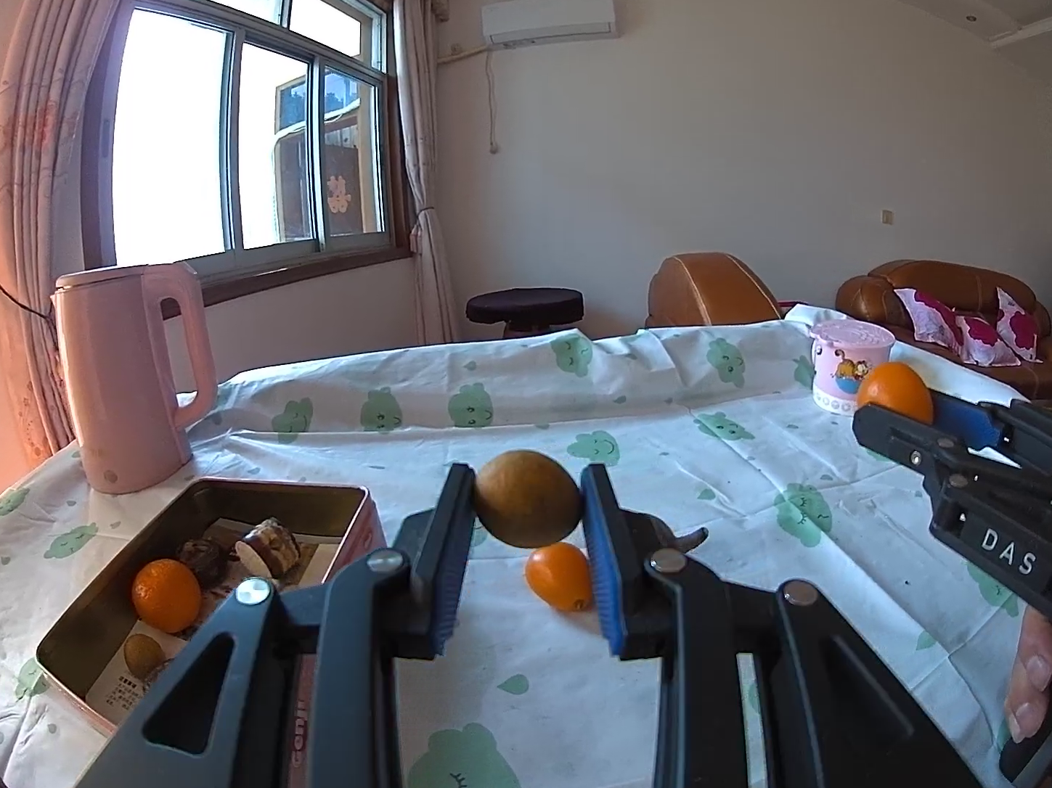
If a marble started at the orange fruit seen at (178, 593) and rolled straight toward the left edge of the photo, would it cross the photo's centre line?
No
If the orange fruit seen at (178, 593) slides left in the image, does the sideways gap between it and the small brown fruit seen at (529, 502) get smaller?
No
